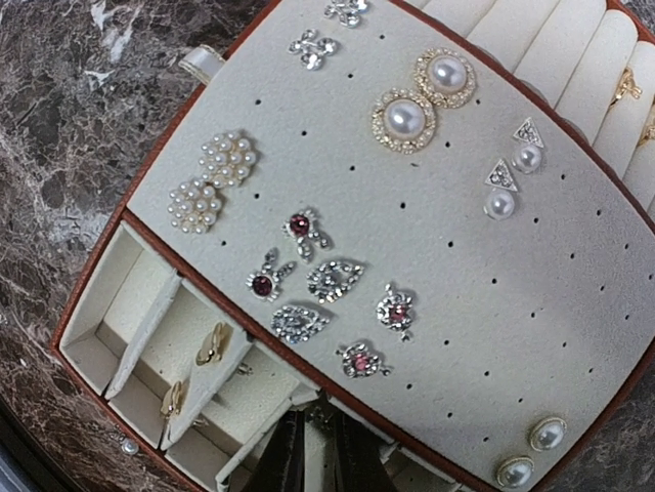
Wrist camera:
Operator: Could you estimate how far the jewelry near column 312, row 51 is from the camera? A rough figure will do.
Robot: The camera is 78 millimetres from the jewelry near column 312, row 51.
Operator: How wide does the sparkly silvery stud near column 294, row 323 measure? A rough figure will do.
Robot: About 10 millimetres, judging by the image.
